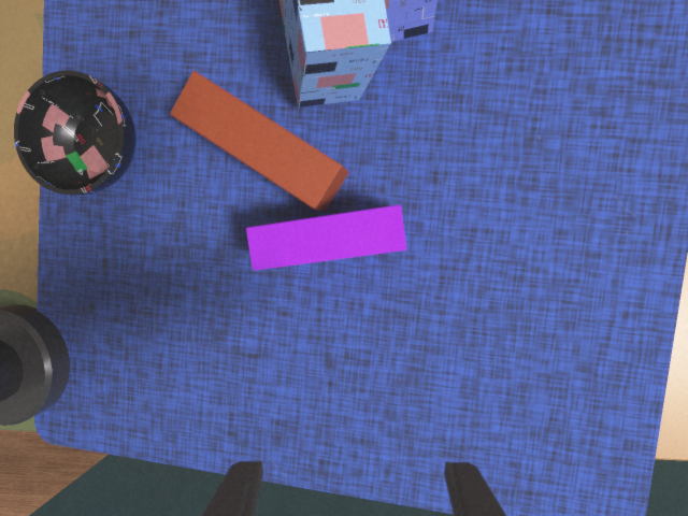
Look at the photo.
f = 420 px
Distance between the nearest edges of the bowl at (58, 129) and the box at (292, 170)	3 cm
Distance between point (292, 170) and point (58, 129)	19 cm
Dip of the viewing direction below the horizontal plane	81 deg
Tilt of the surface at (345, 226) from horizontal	0 deg
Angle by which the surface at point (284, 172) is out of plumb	90 deg
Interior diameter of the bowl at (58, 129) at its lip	7 cm
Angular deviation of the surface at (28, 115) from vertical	5 deg
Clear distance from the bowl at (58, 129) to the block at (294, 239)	10 cm
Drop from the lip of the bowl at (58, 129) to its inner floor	3 cm
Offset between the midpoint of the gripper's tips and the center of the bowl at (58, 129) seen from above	24 cm
